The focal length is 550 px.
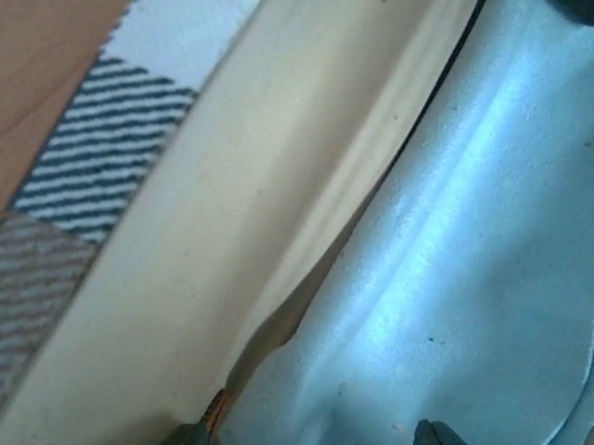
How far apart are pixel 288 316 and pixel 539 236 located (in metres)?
0.055

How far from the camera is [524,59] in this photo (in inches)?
4.75

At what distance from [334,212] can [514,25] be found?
0.187ft

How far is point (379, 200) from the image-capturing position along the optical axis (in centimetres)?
11.2

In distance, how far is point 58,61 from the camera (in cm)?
12.5

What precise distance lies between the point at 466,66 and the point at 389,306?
53 millimetres

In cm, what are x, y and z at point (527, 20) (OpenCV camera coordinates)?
(5.0, -4.4, 12.0)

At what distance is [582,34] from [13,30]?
0.417 ft

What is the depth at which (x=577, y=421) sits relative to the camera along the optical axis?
4.07 inches

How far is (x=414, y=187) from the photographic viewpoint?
0.370 ft

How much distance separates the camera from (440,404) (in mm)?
106

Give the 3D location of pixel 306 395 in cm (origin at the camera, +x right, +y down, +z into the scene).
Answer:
(0.2, 3.3, 10.4)

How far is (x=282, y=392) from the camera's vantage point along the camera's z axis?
0.103m

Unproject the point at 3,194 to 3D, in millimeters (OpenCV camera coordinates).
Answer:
(-63, -6, 118)

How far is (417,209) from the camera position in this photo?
0.113m

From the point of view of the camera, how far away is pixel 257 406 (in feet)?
0.338

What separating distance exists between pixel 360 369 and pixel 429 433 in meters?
0.024
